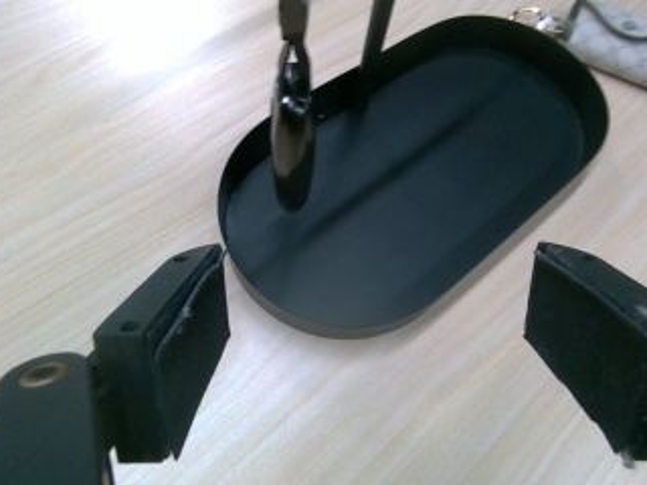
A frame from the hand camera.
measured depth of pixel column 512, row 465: 0.227 m
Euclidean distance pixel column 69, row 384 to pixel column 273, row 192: 0.231 m
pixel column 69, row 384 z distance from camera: 0.062 m
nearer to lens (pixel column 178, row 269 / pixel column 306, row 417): Pixel column 178, row 269
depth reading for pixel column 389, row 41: 0.356 m
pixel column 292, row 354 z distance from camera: 0.245 m
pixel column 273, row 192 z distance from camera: 0.287 m
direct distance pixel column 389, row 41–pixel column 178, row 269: 0.328 m
